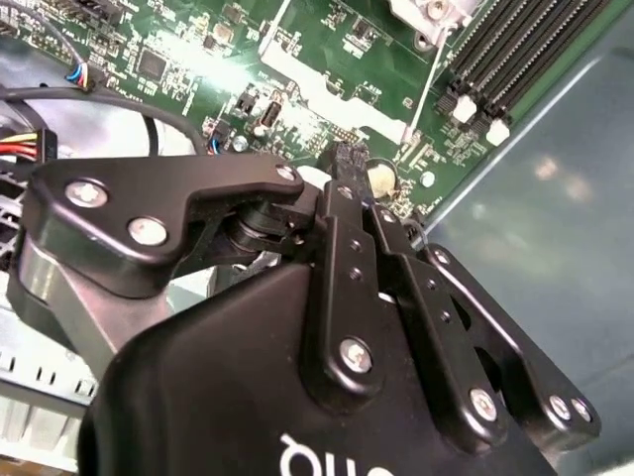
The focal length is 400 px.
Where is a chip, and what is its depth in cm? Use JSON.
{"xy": [153, 64], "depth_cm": 18.1}
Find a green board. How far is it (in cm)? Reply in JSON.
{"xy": [381, 71], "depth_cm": 17.9}
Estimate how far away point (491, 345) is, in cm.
10.6
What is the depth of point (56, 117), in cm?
21.2
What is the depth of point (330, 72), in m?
0.180
